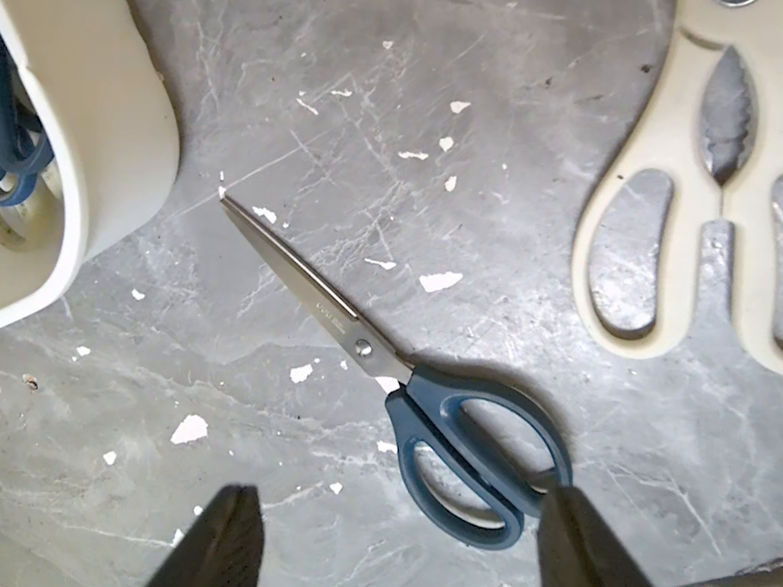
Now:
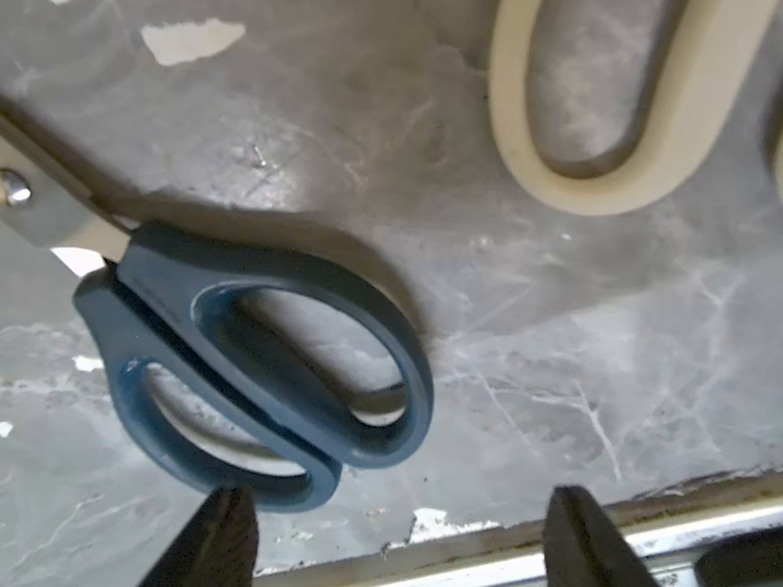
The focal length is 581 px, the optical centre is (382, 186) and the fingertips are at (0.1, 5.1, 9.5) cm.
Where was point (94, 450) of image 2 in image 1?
[382, 506]
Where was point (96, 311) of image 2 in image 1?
[395, 410]
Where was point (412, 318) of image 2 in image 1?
[555, 421]
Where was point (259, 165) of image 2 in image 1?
[470, 336]
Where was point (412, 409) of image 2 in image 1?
[561, 479]
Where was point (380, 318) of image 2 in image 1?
[536, 418]
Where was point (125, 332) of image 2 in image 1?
[408, 422]
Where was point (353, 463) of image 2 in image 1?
[529, 516]
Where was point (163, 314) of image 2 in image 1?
[427, 412]
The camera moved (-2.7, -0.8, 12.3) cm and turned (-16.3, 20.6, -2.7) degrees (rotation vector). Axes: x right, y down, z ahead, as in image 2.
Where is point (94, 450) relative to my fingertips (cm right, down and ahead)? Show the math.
Same point in image 1: (382, 506)
Lens distortion: small, but non-square pixels can throw off triangulation
Depth ≈ 15.1 cm
Right of the camera ≈ -7.5 cm
Down from the camera ≈ 6.4 cm
From the fingertips = (right, down, depth) − fingertips = (-7.5, 6.4, 15.1) − (0.1, 5.1, 9.5) = (-7.6, 1.3, 5.6) cm
Between the fingers? no
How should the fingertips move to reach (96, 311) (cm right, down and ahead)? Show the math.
Same point in image 1: (395, 410)
Lens distortion: small
Corrected for the turn = (395, 410) rotated by (16.3, -20.6, 2.7) degrees = (176, 236)
Shift in x = 176 − 96 = 80 px
Pixels from centre = 176 − 382 = -206 px
Depth = (focal length × move right − pixels from centre × move ahead) / shift = (581 × (-2.7) − (-206) × 12.3) / 80 = (-1568.7 − (-2533.8)) / 80 = 965.1 / 80 = 12.1 cm
Right of the camera ≈ -5.9 cm
Down from the camera ≈ 2.4 cm
From the fingertips = (right, down, depth) − fingertips = (-5.9, 2.4, 12.1) − (0.1, 5.1, 9.5) = (-6.0, -2.7, 2.6) cm
Between the fingers? no
